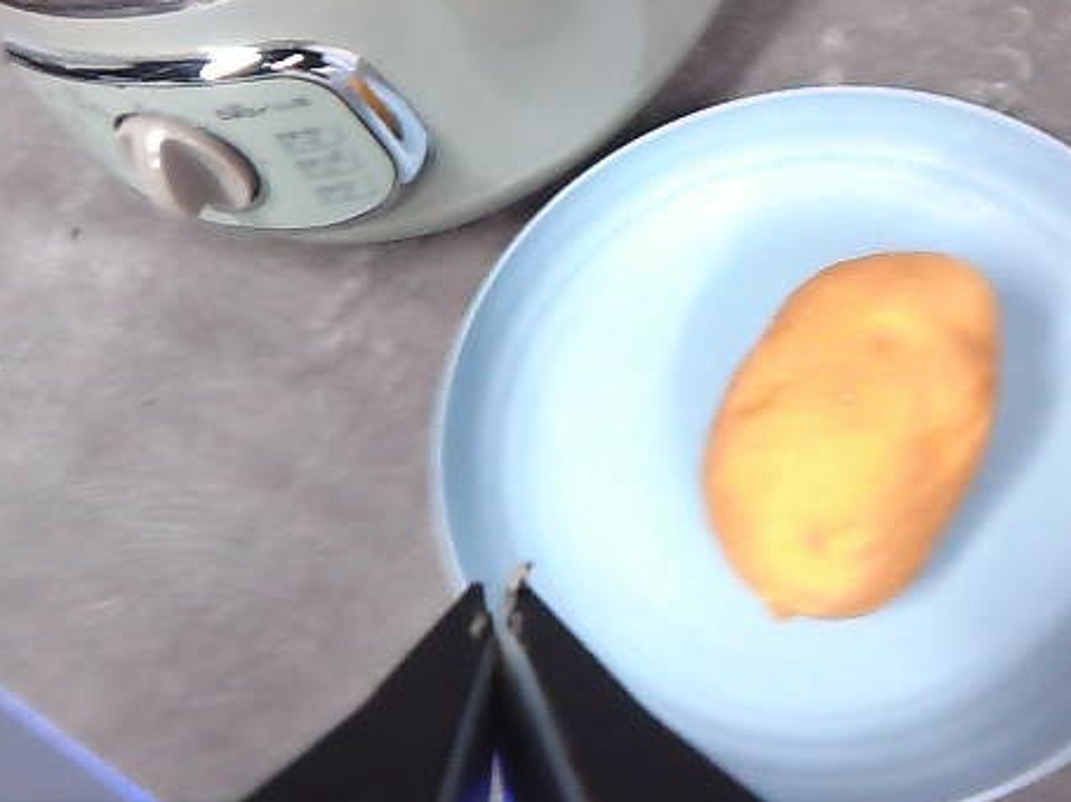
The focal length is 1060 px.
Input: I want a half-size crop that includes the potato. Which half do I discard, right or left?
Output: left
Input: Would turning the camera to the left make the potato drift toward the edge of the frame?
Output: yes
